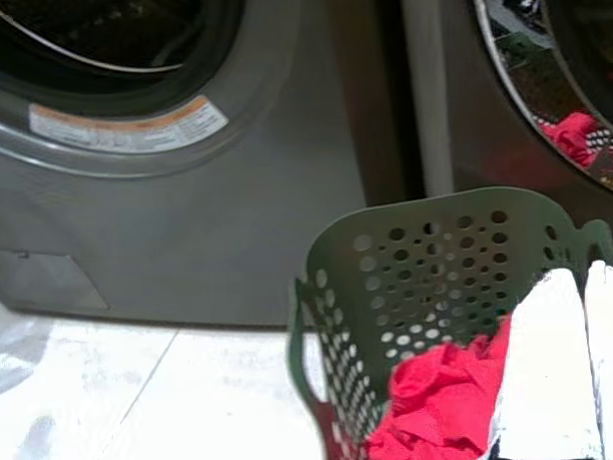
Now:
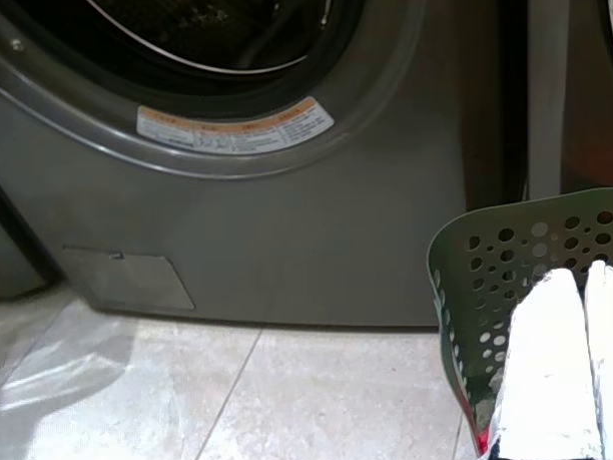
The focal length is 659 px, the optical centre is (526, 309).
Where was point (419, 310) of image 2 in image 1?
hidden
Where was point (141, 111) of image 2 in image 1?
[33, 109]
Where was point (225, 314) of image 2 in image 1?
[140, 313]
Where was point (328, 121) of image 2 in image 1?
[221, 120]
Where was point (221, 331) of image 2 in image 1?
[138, 331]
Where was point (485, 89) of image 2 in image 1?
[374, 89]
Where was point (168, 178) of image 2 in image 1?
[65, 177]
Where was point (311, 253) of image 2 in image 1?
[217, 252]
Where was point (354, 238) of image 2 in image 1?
[258, 237]
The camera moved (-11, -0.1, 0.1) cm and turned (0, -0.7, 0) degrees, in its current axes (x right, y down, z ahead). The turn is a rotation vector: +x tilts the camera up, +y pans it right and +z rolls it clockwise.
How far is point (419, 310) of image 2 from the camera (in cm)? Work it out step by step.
Same point in image 1: hidden, so can't triangulate
Depth: about 92.7 cm
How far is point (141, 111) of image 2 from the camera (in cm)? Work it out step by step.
Same point in image 1: (33, 109)
Lens distortion: small
With the camera's turn undone = (33, 109) rotated by (0, 0.7, 0) degrees = (45, 111)
Shift in x = 45 - 141 = -96 px
Pixels from centre = 45 - 526 = -481 px
Depth = (focal length * move right - pixels from centre * move ahead) / shift = (659 * (-11) - (-481) * 0.1) / (-96) = (-7249 - (-48.1)) / (-96) = -7200.9 / (-96) = 75.0 cm
